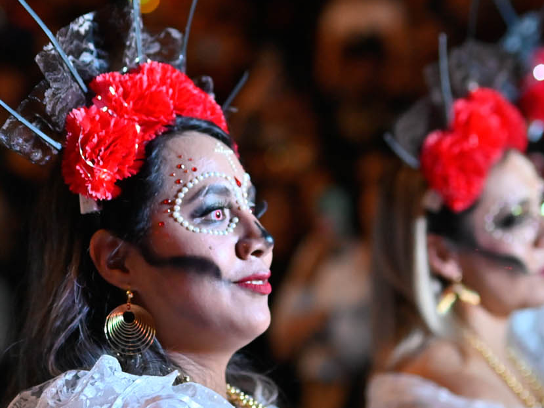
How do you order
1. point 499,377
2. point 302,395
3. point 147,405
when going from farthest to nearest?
point 302,395 → point 499,377 → point 147,405

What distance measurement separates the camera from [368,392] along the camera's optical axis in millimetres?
3150

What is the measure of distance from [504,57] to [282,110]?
3.01m

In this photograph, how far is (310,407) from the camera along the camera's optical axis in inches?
217

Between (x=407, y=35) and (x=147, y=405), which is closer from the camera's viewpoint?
(x=147, y=405)

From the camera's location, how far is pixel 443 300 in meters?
3.21

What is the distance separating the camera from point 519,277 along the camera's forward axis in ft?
10.3

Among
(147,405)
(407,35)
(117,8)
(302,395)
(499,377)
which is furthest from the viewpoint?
(407,35)

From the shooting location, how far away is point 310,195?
6133 millimetres

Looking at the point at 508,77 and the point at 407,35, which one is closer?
the point at 508,77

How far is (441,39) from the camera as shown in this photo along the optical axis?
10.3 feet

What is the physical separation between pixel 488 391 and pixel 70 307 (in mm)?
1119

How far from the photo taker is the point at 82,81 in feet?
8.24

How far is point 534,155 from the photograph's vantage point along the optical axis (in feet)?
12.8

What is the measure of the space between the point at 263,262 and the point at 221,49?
4.70m

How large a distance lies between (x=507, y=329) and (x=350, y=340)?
2.15 meters

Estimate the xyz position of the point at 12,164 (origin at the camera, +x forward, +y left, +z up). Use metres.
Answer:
(5.86, 1.15, 0.18)

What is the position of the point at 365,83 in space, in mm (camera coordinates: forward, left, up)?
(6632, -460, 592)

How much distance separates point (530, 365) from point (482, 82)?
775 millimetres

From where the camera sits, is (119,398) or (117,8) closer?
(119,398)

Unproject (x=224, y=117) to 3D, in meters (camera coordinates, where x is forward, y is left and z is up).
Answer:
(2.60, 0.09, 0.17)

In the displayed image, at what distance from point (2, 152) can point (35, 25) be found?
0.91 m

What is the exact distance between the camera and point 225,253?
2344 millimetres
